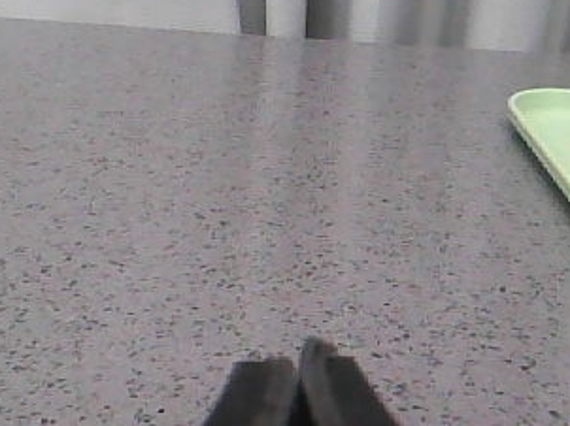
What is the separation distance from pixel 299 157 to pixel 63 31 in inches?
9.92

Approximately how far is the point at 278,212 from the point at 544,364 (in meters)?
0.129

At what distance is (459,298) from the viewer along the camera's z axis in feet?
1.033

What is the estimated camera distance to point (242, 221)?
14.20 inches

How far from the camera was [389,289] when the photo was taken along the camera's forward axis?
31.8 cm

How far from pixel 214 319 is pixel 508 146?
221 mm

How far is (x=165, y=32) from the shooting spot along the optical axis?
0.618 meters

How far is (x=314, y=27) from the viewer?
647mm

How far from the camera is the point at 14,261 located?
32.0cm

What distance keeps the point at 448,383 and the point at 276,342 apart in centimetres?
5.3

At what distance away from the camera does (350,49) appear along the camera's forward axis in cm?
61.1

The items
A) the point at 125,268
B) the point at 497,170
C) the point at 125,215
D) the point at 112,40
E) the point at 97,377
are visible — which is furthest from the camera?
the point at 112,40

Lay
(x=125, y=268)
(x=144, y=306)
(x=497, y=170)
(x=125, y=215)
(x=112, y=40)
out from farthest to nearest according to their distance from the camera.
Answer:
1. (x=112, y=40)
2. (x=497, y=170)
3. (x=125, y=215)
4. (x=125, y=268)
5. (x=144, y=306)

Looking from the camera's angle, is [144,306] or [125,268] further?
[125,268]

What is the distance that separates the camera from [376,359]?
278mm

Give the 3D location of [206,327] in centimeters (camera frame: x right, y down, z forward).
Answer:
(-2.4, 3.6, 28.8)

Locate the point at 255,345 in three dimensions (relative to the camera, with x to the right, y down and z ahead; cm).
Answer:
(-0.9, 4.0, 28.1)

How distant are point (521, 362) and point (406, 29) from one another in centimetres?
40.9

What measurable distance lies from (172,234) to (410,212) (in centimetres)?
9.9

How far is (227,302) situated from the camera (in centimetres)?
30.3

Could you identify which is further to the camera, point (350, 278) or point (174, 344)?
point (350, 278)

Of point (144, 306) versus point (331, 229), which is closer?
point (144, 306)

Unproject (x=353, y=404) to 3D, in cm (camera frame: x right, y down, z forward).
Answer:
(0.8, 2.2, 10.5)
